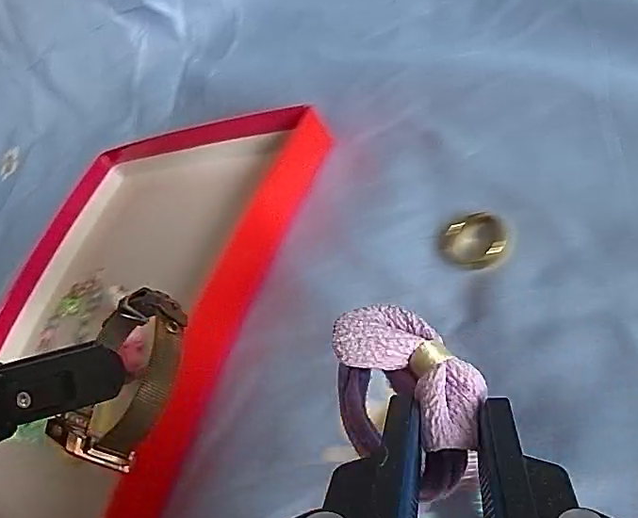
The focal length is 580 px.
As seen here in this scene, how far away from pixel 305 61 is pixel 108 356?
0.250m

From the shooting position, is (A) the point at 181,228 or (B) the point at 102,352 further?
(A) the point at 181,228

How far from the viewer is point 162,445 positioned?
0.217 metres

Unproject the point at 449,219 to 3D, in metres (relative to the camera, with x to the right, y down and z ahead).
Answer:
(0.052, -0.016, 0.227)

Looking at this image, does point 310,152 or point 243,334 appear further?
point 310,152

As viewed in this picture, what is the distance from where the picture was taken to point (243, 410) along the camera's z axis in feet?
0.735

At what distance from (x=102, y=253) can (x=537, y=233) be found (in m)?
0.291

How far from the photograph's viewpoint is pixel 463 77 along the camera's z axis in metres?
0.265

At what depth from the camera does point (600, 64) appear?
221mm

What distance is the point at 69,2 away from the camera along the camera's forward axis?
1.841 feet

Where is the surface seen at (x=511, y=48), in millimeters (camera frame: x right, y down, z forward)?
(92, -106, 262)

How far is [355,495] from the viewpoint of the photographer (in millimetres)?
89

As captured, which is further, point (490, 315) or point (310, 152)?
point (310, 152)

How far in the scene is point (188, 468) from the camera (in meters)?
0.220

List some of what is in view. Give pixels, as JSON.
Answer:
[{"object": "soft purple hair tie", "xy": [407, 371]}]

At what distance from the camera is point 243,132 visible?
33.7 cm

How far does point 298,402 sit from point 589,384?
0.346 ft

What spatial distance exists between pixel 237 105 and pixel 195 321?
0.645 feet
